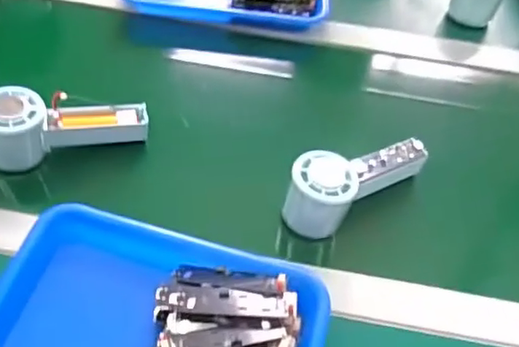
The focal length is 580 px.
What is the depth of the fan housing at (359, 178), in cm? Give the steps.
Endpoints: (289, 228), (415, 138)
Actual size ≈ 14.3 cm
Size in pixels = √((415 − 289)² + (228 − 138)²) = 155 px
Distance = focal length × actual size ÷ size in pixels = 580 × 14.3 ÷ 155 = 53.5 cm
